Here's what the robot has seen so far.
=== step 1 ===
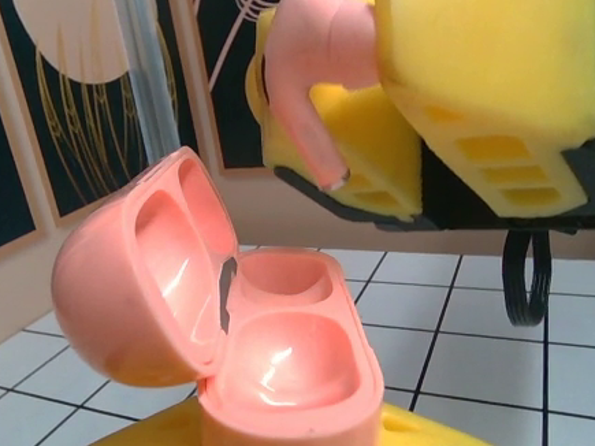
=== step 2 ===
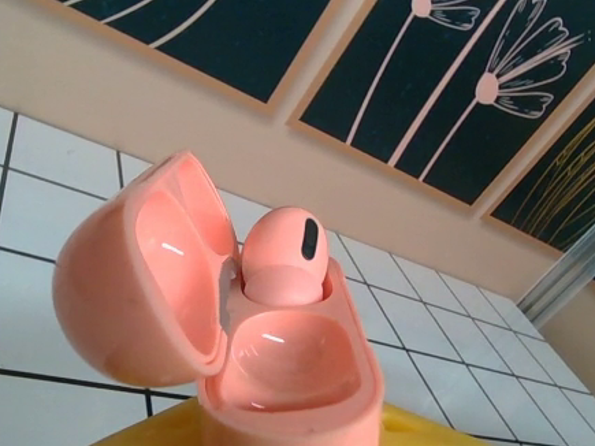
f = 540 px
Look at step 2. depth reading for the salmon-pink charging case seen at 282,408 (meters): 0.065
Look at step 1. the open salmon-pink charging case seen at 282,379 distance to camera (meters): 0.067
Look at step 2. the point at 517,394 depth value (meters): 0.634
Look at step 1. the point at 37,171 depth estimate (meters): 0.695
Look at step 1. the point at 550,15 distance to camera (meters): 0.080
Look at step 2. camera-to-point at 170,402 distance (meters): 0.328
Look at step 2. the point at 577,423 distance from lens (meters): 0.667
